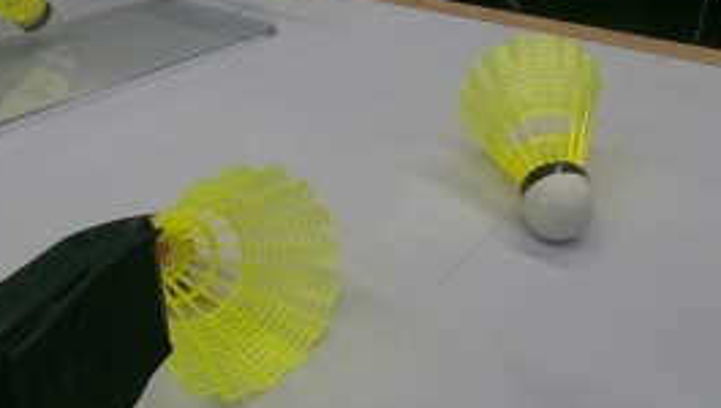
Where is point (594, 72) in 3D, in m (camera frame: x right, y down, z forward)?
(0.100, -0.057, 0.248)

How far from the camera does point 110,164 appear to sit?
0.29 meters

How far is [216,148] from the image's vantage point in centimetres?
30.2

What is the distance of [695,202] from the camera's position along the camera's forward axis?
0.25 meters

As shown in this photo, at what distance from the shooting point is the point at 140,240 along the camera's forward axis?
0.08m

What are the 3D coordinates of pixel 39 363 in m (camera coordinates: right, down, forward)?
(-0.033, 0.016, 0.062)

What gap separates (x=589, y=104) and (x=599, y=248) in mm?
62

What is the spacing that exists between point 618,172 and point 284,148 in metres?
0.16

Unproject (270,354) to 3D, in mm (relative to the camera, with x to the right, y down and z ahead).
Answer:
(-27, 47, 184)

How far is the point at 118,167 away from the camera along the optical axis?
28.9cm

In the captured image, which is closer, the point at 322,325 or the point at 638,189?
the point at 322,325

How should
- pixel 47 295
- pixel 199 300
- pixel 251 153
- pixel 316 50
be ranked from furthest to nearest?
1. pixel 316 50
2. pixel 251 153
3. pixel 199 300
4. pixel 47 295

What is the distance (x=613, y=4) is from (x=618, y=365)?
164.4 cm

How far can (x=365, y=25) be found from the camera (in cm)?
46.6

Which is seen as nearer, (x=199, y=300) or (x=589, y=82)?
(x=199, y=300)

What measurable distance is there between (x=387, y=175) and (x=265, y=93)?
121 mm

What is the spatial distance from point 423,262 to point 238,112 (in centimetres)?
16.3

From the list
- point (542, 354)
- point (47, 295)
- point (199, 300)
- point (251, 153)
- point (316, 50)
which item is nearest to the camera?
point (47, 295)

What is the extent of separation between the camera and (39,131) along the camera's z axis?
0.33 meters

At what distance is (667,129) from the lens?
30.5cm

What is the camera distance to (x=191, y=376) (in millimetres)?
177

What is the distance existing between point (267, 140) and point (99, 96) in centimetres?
12.3
